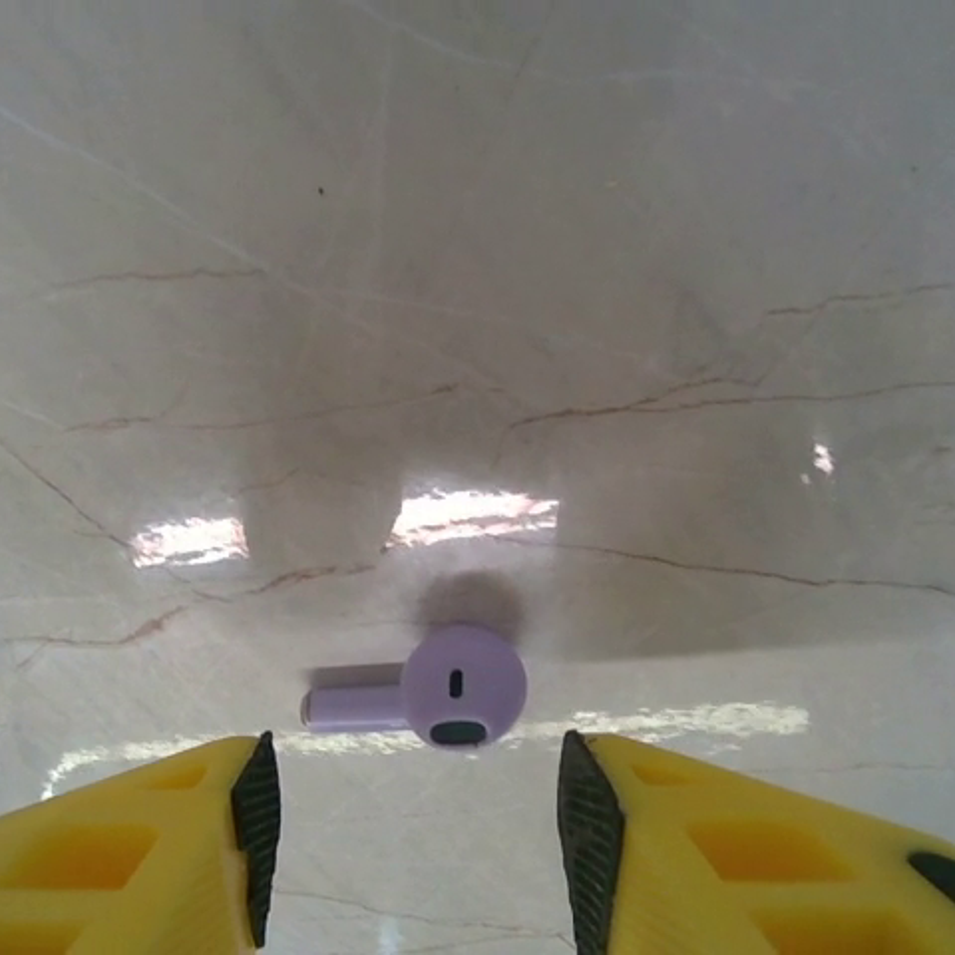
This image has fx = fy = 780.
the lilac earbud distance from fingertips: 12 mm
